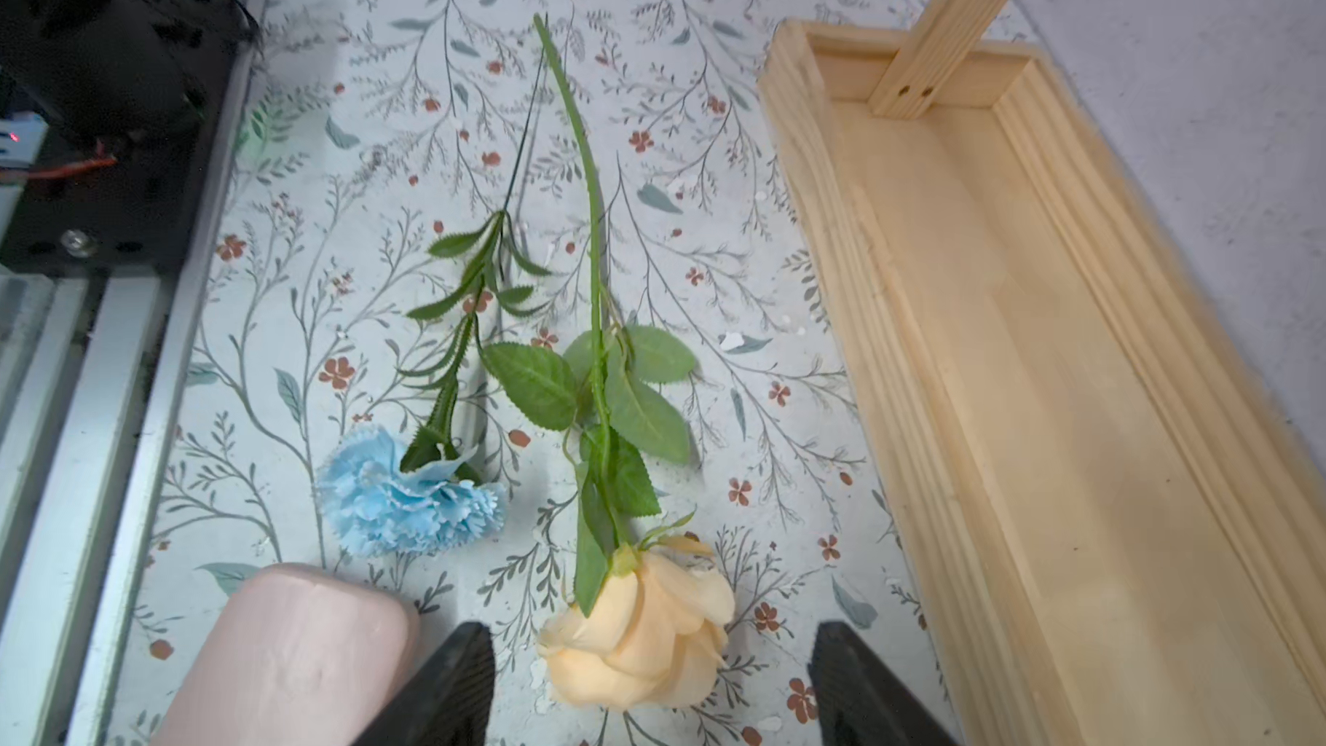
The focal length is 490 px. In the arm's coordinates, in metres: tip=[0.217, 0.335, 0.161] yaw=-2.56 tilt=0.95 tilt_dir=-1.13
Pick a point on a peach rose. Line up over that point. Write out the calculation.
Peach rose: at (641, 650)
Spot straight below the gripper: (602, 646)
Gap right in the picture ≈ 0.014 m
Gap up in the picture ≈ -0.001 m
Picture right, in the arm's axes = (cos(yaw), sin(yaw)) = (cos(-2.56), sin(-2.56)) = (-0.836, -0.549)
Picture up, in the arm's axes = (-sin(yaw), cos(yaw)) = (0.549, -0.836)
Move = gap right × picture right + gap up × picture up = 0.014 × (-0.836, -0.549) + (-0.001) × (0.549, -0.836) = (-0.012, -0.007) m
Target = tip + move = (0.217, 0.335) + (-0.012, -0.007) = (0.205, 0.328) m
Length of the move = √((-0.012)² + (-0.007)²) = 0.014 m
Lined up already (within 0.02 m)? 0.014 < 0.02, so yes
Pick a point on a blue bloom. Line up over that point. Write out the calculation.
Blue bloom: at (403, 500)
Spot straight below the gripper: (602, 646)
Gap right in the picture ≈ -0.077 m
Gap up in the picture ≈ 0.045 m
Picture right, in the arm's axes = (cos(yaw), sin(yaw)) = (cos(-2.56), sin(-2.56)) = (-0.836, -0.549)
Picture up, in the arm's axes = (-sin(yaw), cos(yaw)) = (0.549, -0.836)
Move = gap right × picture right + gap up × picture up = -0.077 × (-0.836, -0.549) + 0.045 × (0.549, -0.836) = (0.089, 0.005) m
Target = tip + move = (0.217, 0.335) + (0.089, 0.005) = (0.306, 0.340) m
Length of the move = √(0.089² + 0.005²) = 0.089 m
Lined up already (within 0.02 m)? 0.089 ≥ 0.02, so no
